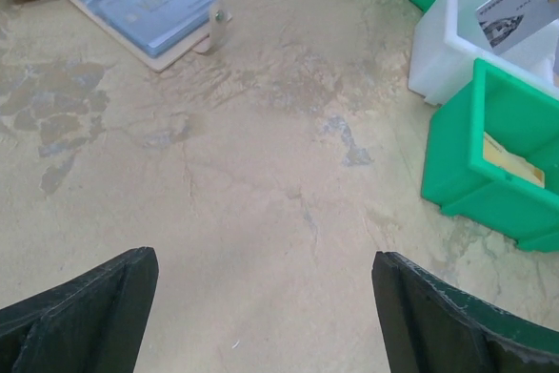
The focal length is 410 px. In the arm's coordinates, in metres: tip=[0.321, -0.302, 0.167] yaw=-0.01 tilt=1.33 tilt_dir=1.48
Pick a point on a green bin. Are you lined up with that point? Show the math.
Green bin: at (511, 158)
Where the gripper would land if it went straight down: (205, 326)
Error right in the picture: about 0.298 m
Error up in the picture: about 0.178 m
Picture right, in the arm's axes = (cos(yaw), sin(yaw)) = (cos(-0.01), sin(-0.01)) = (1.000, -0.010)
Picture up, in the arm's axes = (-sin(yaw), cos(yaw)) = (0.010, 1.000)
Move = error right * picture right + error up * picture up = 0.298 * (1.000, -0.010) + 0.178 * (0.010, 1.000) = (0.300, 0.175) m
Goal = tip + move = (0.321, -0.302) + (0.300, 0.175) = (0.621, -0.127) m
Length of the move = sqrt(0.300^2 + 0.175^2) = 0.347 m
Lined up (within 0.02 m)? 0.347 >= 0.02, so no
